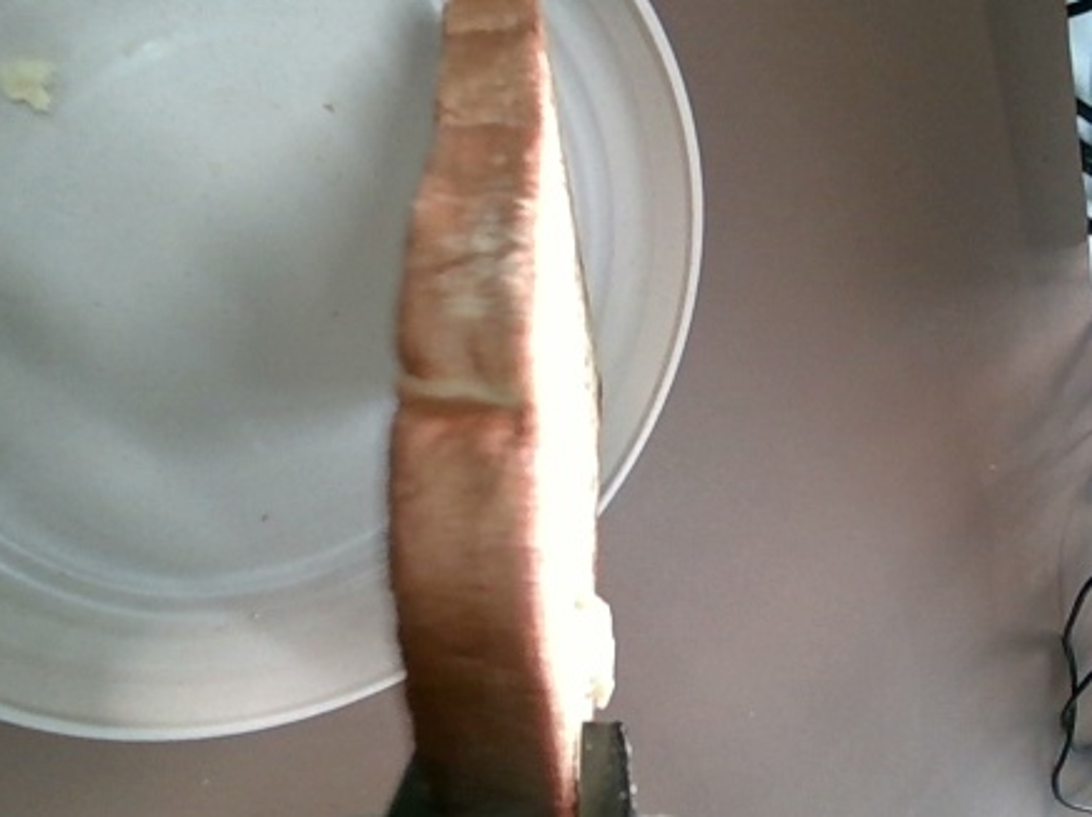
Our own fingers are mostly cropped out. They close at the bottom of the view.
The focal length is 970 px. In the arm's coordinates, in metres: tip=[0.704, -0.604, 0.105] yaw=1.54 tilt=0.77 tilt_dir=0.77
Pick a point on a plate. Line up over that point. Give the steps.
Plate: at (78, 378)
Going straight down, the gripper lands at: (296, 481)
Gap right in the picture ≈ -0.037 m
Gap up in the picture ≈ 0.043 m
Picture right, in the arm's axes = (cos(yaw), sin(yaw)) = (cos(1.54), sin(1.54)) = (0.031, 1.000)
Picture up, in the arm's axes = (-sin(yaw), cos(yaw)) = (-1.000, 0.031)
Move = gap right · picture right + gap up · picture up = -0.037 · (0.031, 1.000) + 0.043 · (-1.000, 0.031) = (-0.044, -0.036) m
Goal = tip + move = (0.704, -0.604) + (-0.044, -0.036) = (0.660, -0.640) m
Distance to move = √((-0.044)² + (-0.036)²) = 0.057 m
Already lined up (within 0.02 m)? 0.057 ≥ 0.02, so no
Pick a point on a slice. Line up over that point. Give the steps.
Slice: at (496, 453)
Going straight down, the gripper lands at: (296, 481)
Gap right in the picture ≈ -0.012 m (measured parallel to the ground, though from here the point appears right of the landing spot)
Gap up in the picture ≈ 0.089 m
Picture right, in the arm's axes = (cos(yaw), sin(yaw)) = (cos(1.54), sin(1.54)) = (0.031, 1.000)
Picture up, in the arm's axes = (-sin(yaw), cos(yaw)) = (-1.000, 0.031)
Move = gap right · picture right + gap up · picture up = -0.012 · (0.031, 1.000) + 0.089 · (-1.000, 0.031) = (-0.089, -0.009) m
Goal = tip + move = (0.704, -0.604) + (-0.089, -0.009) = (0.615, -0.613) m
Distance to move = √((-0.089)² + (-0.009)²) = 0.089 m
Already lined up (within 0.02 m)? 0.089 ≥ 0.02, so no
